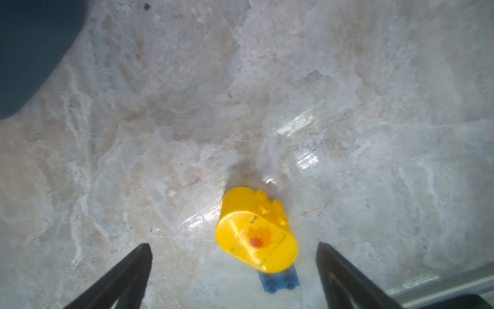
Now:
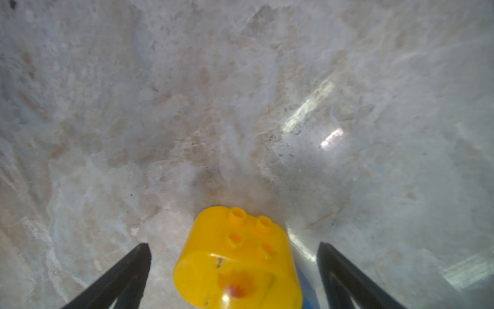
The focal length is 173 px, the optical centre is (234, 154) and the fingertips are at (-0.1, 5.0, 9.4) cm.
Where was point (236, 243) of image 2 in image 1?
[266, 210]
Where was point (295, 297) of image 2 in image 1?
[293, 252]
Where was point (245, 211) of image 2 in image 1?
[266, 194]
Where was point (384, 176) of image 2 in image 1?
[355, 190]
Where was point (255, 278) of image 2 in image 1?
[273, 234]
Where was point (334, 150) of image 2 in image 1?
[331, 166]
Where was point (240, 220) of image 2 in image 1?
[264, 198]
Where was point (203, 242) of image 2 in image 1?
[241, 206]
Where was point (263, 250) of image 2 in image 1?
[281, 218]
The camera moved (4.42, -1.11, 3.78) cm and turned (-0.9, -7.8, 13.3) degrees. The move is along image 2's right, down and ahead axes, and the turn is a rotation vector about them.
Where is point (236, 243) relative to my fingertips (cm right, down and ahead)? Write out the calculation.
In image 1: (266, 210)
Lens distortion: small
Corrected for the turn = (266, 210) rotated by (0.9, 7.8, -13.3) degrees = (303, 197)
Shift in x = 303 - 236 = 67 px
Pixels from centre = 303 - 234 = 69 px
Depth = (focal length * move right - pixels from centre * move ahead) / shift = (173 * 4.42 - 69 * 3.78) / 67 = (764.66 - 260.82) / 67 = 503.84 / 67 = 7.5 cm
Right of the camera ≈ 0.1 cm
Down from the camera ≈ 3.6 cm
From the fingertips = (right, down, depth) - fingertips = (0.1, 3.6, 7.5) - (-0.1, 5.0, 9.4) = (0.2, -1.4, -1.9) cm
Between the fingers? no
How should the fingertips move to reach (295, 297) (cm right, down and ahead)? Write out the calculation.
In image 1: (293, 252)
Lens distortion: small
Corrected for the turn = (293, 252) rotated by (0.9, 7.8, -13.3) degrees = (342, 235)
Shift in y = 235 - 297 = -62 px
Pixels from centre = 235 - 154 = 81 px
Depth = (focal length * move down - pixels from centre * move ahead) / shift = (173 * (-1.11) - 81 * 3.78) / (-62) = (-192.03 - 306.18) / (-62) = -498.21 / (-62) = 8.0 cm
Right of the camera ≈ 2.8 cm
Down from the camera ≈ 6.2 cm
From the fingertips = (right, down, depth) - fingertips = (2.8, 6.2, 8.0) - (-0.1, 5.0, 9.4) = (2.9, 1.2, -1.4) cm
Between the fingers? maybe
